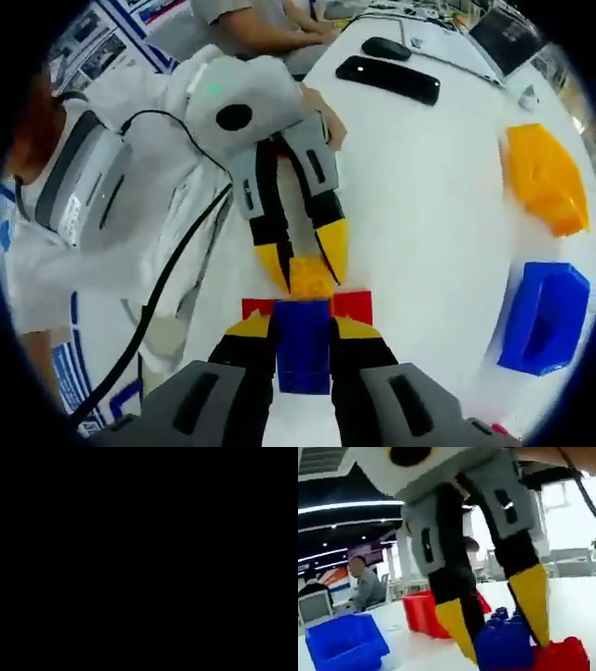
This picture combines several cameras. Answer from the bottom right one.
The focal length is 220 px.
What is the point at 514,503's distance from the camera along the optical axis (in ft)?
0.393

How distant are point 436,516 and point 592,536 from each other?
4760 millimetres

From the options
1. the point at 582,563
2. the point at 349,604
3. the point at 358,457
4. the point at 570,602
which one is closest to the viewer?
the point at 358,457

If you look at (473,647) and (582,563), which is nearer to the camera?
(473,647)

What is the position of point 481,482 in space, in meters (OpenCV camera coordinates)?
(0.020, -0.051, 0.133)

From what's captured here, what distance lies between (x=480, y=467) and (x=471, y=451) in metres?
0.017

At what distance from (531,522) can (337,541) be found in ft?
21.412

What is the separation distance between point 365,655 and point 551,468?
494.9cm

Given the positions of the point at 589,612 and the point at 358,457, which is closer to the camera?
the point at 358,457

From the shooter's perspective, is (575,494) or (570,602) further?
(575,494)

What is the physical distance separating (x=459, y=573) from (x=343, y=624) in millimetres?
347

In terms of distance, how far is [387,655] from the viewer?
334 millimetres

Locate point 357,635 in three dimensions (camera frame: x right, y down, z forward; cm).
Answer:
(-17.7, 12.9, 36.8)

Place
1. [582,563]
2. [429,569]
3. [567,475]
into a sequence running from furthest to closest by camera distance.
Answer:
[567,475] > [582,563] > [429,569]

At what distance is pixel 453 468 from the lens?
13.3 cm

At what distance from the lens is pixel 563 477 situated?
13.349 feet

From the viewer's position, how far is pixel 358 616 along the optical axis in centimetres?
34.8

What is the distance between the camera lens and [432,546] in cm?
14.7

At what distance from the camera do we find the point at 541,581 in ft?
0.341

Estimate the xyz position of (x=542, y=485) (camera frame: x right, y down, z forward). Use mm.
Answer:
(2053, -1823, 4450)

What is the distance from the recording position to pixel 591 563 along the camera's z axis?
1671 mm

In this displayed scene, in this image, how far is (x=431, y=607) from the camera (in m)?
0.359

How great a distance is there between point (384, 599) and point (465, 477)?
262.1 centimetres
